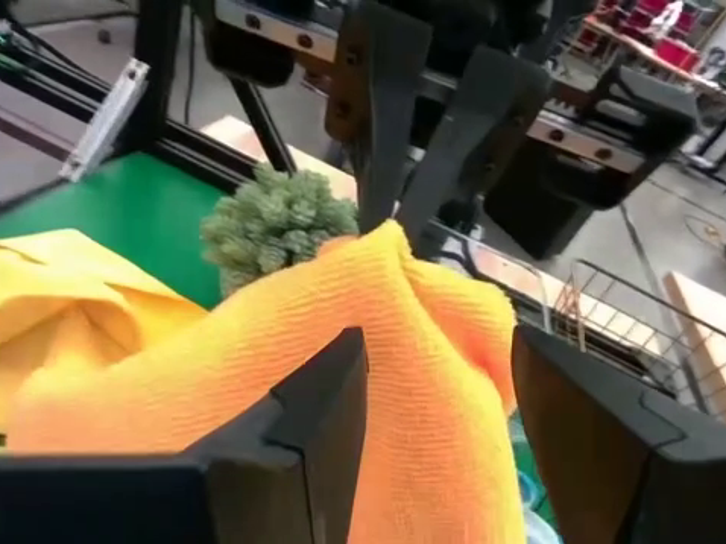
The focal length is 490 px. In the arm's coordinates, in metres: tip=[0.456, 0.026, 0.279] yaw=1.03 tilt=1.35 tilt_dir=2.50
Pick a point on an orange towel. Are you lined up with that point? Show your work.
Orange towel: pixel (406, 382)
Where the gripper would land if lowered vertically: (376, 447)
Offset right in the image ≈ 0.001 m
Offset up in the image ≈ 0.010 m
Image right, in the arm's axes = (cos(yaw), sin(yaw)) = (cos(1.03), sin(1.03)) = (0.515, 0.857)
Image up, in the arm's axes = (-sin(yaw), cos(yaw)) = (-0.857, 0.515)
Move = offset right × image right + offset up × image up = 0.001 × (0.515, 0.857) + 0.010 × (-0.857, 0.515) = (-0.008, 0.006) m
Target = tip + move = (0.456, 0.026) + (-0.008, 0.006) = (0.448, 0.032) m
Distance to move = √((-0.008)² + 0.006²) = 0.010 m
Lined up (within 0.02 m)? 0.010 < 0.02, so yes
